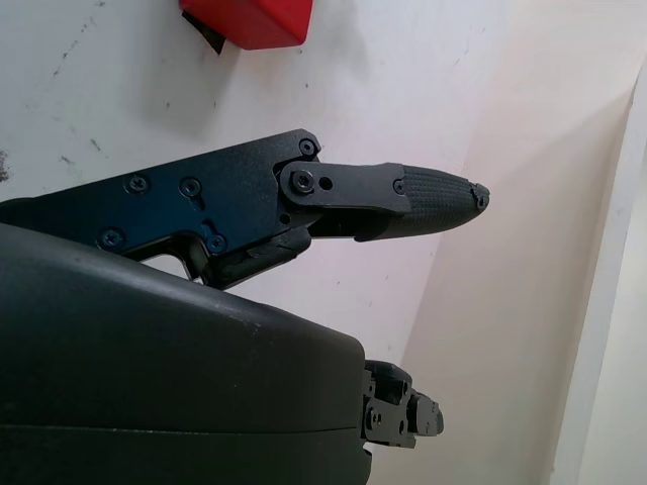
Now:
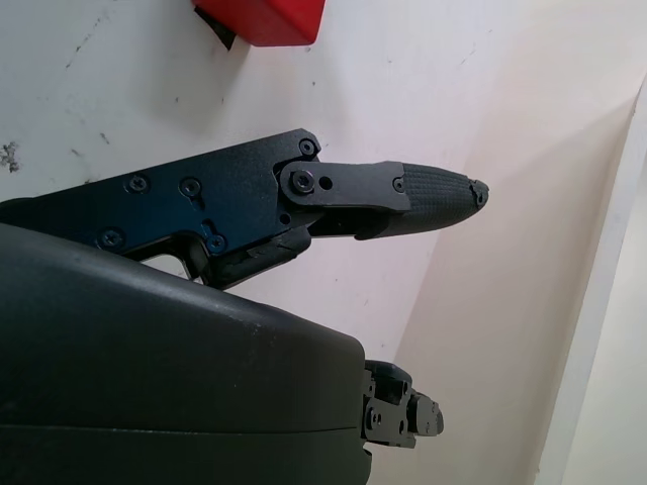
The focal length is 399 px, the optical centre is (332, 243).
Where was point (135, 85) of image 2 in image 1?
[125, 90]
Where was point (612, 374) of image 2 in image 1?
[622, 369]
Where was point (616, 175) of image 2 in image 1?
[616, 168]
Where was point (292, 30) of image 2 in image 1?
[282, 32]
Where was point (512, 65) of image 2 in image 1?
[507, 63]
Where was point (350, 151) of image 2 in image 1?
[346, 152]
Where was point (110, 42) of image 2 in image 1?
[98, 48]
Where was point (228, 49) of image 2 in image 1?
[219, 53]
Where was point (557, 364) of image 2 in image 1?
[566, 361]
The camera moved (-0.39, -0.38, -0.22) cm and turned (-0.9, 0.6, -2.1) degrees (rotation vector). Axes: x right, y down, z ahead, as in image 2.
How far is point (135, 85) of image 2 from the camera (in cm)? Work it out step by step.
In image 1: (125, 90)
Lens distortion: small
Without the rotation = (125, 90) rotated by (0.9, -0.6, 2.1) degrees = (124, 74)
Shift in x = 124 - 135 = -11 px
Pixels from centre = 124 - 332 = -208 px
Depth = (focal length × move right - pixels from centre × move ahead) / shift = (399 × (-0.39) - (-208) × (-0.22)) / (-11) = (-155.61 - 45.76) / (-11) = -201.37 / (-11) = 18.3 cm
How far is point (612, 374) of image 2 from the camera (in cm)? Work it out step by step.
In image 1: (622, 369)
Lens distortion: small
Without the rotation = (622, 369) rotated by (0.9, -0.6, 2.1) degrees = (610, 372)
Shift in x = 610 - 612 = -2 px, too small to triangulate
Depth ≈ 57.9 cm
